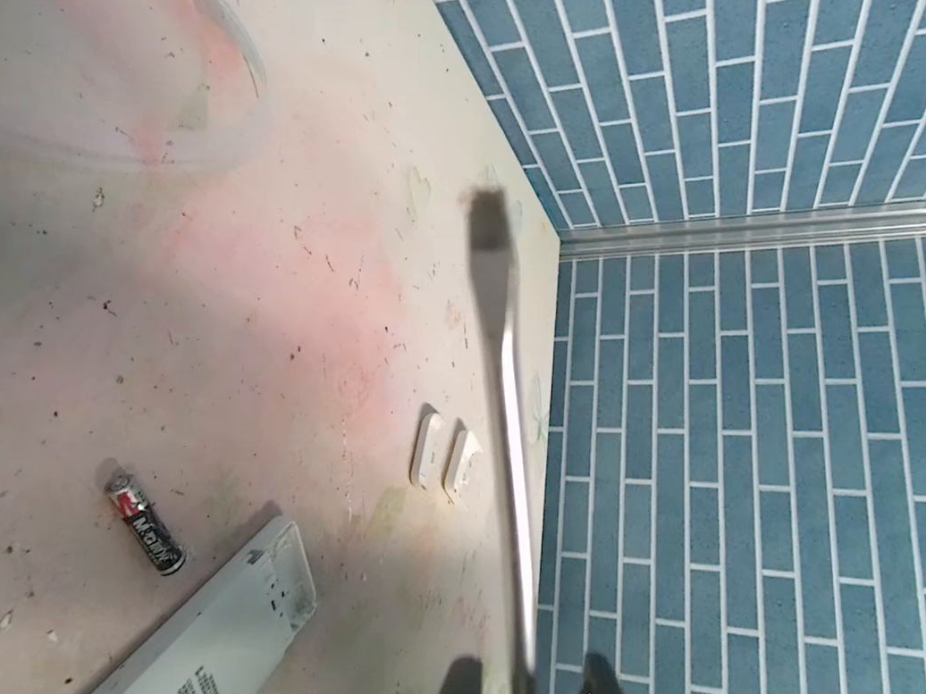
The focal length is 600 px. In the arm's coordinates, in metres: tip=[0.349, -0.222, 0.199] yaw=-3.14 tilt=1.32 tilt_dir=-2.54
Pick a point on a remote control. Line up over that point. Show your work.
Remote control: at (182, 676)
Going straight down, the gripper lands at: (519, 683)
Gap right in the image ≈ 0.102 m (measured in the arm's xy plane; from this camera angle, the point appears left of the landing spot)
Gap up in the image ≈ -0.055 m
Image right, in the arm's axes = (cos(yaw), sin(yaw)) = (cos(-3.14), sin(-3.14)) = (-1.000, -0.002)
Image up, in the arm's axes = (-sin(yaw), cos(yaw)) = (0.002, -1.000)
Move = gap right × image right + gap up × image up = 0.102 × (-1.000, -0.002) + (-0.055) × (0.002, -1.000) = (-0.102, 0.055) m
New position = tip + move = (0.349, -0.222) + (-0.102, 0.055) = (0.247, -0.167) m
Length of the move = √((-0.102)² + 0.055²) = 0.116 m
Lined up to begin with (within 0.02 m)? 0.116 ≥ 0.02, so no
